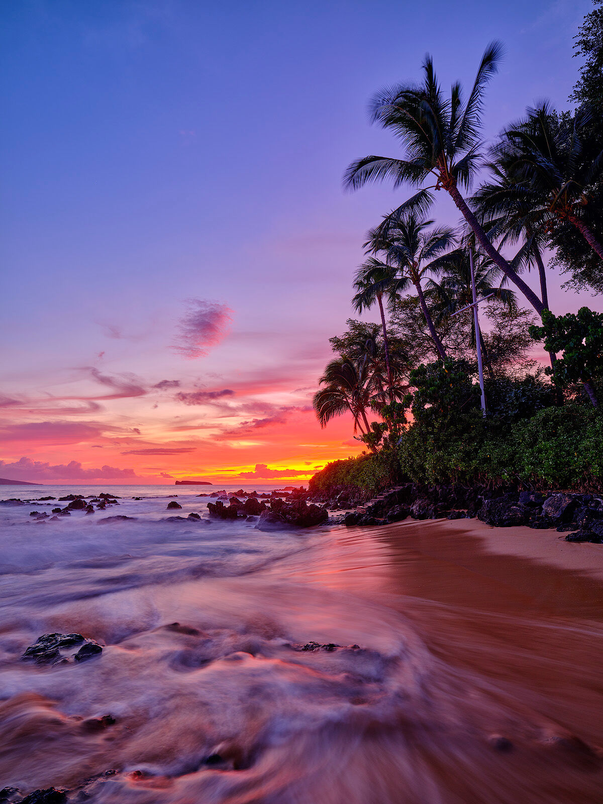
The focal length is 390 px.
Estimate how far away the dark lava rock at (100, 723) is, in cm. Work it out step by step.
Endpoints: (81, 727), (116, 720)
Real size ≈ 22.0 cm
Apparent size = √((116 - 81)² + (727 - 720)²) = 36 px
Distance from the camera = focal length · real size / apparent size = 390 · 22.0 / 36 = 238.3 cm
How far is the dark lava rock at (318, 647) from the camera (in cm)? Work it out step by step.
Endpoints: (292, 646), (339, 647)
Real size ≈ 41.4 cm
Apparent size = √((339 - 292)² + (647 - 646)²) = 47 px
Distance from the camera = focal length · real size / apparent size = 390 · 41.4 / 47 = 343.5 cm
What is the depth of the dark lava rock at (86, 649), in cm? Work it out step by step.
Endpoints: (74, 658), (102, 646)
Real size ≈ 27.9 cm
Apparent size = √((102 - 74)² + (658 - 646)²) = 30 px
Distance from the camera = focal length · real size / apparent size = 390 · 27.9 / 30 = 362.7 cm
